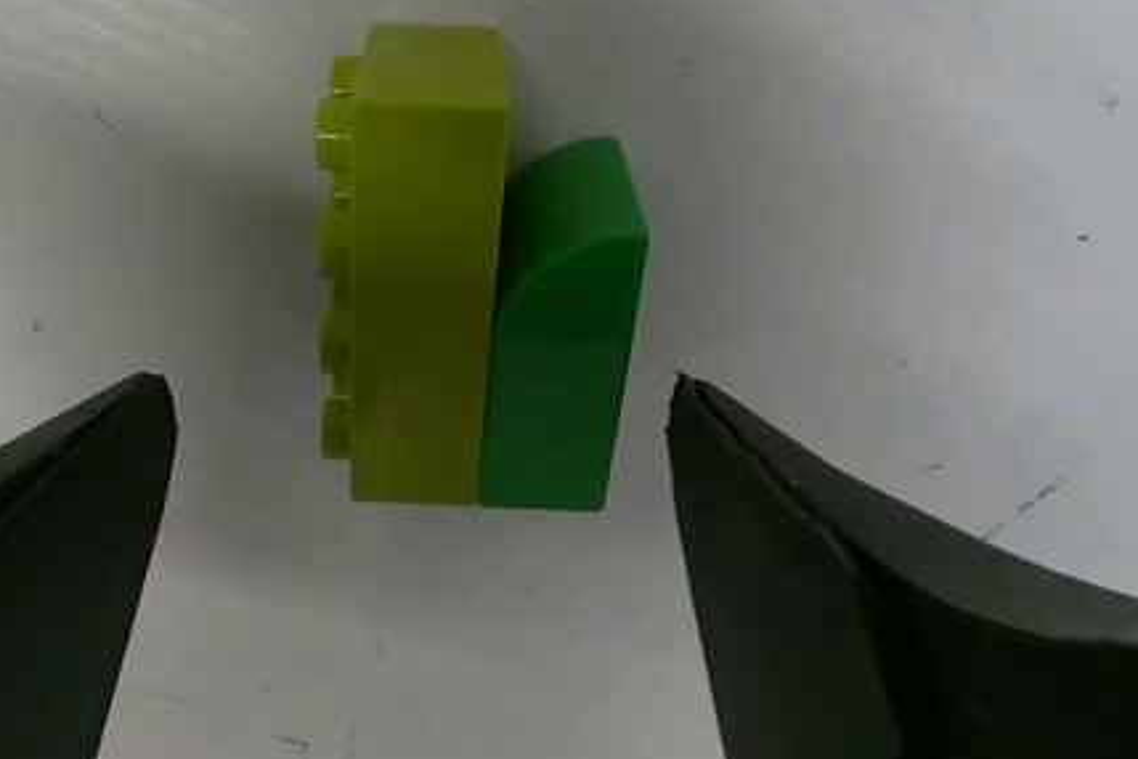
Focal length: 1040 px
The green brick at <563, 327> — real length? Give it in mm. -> Approx. 55 mm.
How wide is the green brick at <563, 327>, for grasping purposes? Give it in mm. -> Approx. 19 mm.
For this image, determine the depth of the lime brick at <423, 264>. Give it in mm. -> Approx. 133 mm.
